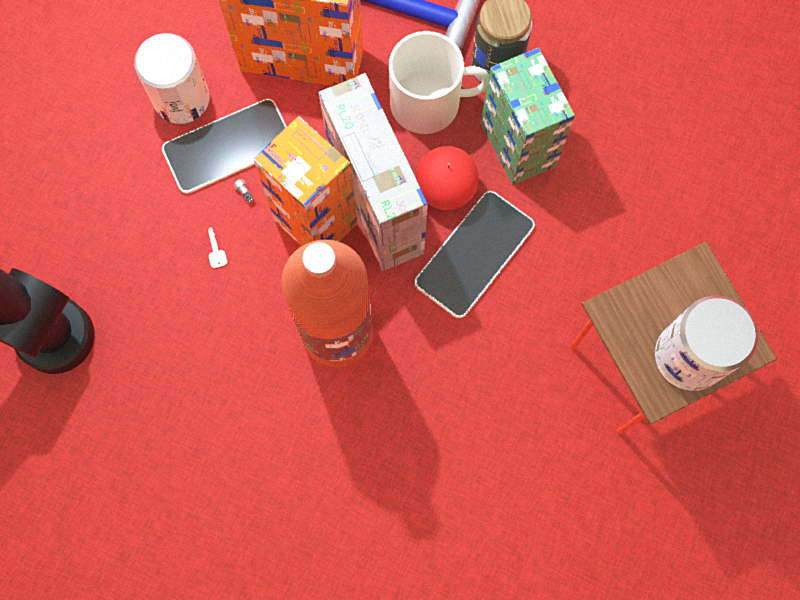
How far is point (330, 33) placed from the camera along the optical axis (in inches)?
49.55

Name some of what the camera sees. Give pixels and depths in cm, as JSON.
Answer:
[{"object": "bottle", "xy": [329, 301], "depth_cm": 105.0}, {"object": "box", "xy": [526, 115], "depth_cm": 121.4}]

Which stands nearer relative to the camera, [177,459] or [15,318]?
[15,318]

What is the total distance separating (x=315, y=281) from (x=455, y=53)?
1.396 feet

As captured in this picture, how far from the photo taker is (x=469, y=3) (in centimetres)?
139.6

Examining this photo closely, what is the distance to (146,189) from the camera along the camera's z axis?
1.36 metres

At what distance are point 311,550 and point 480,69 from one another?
61.6cm

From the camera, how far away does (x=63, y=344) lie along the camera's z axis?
49.74 inches

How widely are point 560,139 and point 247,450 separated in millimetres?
530

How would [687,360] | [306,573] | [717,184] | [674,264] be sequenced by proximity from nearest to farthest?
[687,360], [674,264], [306,573], [717,184]

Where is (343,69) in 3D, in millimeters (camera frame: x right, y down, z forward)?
(-72, -293, 1343)

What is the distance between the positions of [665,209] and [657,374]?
1.067 ft

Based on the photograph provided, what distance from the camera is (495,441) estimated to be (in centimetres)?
127.2

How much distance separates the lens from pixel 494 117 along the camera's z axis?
4.278 feet

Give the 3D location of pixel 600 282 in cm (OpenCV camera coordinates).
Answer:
(25.1, -2.2, 132.4)

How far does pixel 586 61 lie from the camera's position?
1.40 meters

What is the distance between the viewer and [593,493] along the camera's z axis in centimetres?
125.6

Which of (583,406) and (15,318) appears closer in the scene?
(15,318)
